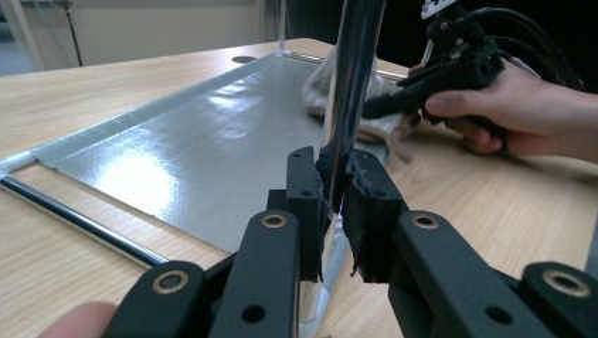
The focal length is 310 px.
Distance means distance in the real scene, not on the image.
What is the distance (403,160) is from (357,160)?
23.0 centimetres

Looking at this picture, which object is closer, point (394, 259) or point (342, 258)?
point (394, 259)

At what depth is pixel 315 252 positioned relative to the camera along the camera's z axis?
0.08m

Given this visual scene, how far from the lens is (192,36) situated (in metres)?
1.64

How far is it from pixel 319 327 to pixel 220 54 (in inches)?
20.64

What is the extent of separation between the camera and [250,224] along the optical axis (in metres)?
0.07

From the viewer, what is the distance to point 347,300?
0.18 m

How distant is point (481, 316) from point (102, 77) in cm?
51.4

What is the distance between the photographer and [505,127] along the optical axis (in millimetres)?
286

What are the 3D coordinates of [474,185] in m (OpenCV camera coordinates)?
(0.163, 0.016, 0.285)

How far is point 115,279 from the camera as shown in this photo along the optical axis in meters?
0.18

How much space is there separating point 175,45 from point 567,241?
5.777 ft

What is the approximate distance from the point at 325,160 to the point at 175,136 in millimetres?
256

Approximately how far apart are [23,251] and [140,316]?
0.20 metres

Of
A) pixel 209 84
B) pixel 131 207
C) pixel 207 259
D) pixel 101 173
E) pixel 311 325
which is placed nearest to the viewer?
pixel 311 325

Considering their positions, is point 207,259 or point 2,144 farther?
point 2,144

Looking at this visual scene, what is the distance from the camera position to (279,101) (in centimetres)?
40.8

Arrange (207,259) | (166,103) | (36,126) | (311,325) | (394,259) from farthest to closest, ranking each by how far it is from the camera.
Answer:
(166,103) > (36,126) > (207,259) > (311,325) > (394,259)

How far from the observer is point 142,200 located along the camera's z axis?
9.14 inches

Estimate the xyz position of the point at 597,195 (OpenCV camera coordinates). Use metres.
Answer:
(0.281, 0.025, 0.288)

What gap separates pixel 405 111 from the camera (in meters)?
0.31

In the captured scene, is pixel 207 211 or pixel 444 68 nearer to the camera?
pixel 207 211

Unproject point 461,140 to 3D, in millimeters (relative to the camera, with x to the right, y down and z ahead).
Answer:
(190, -33, 359)
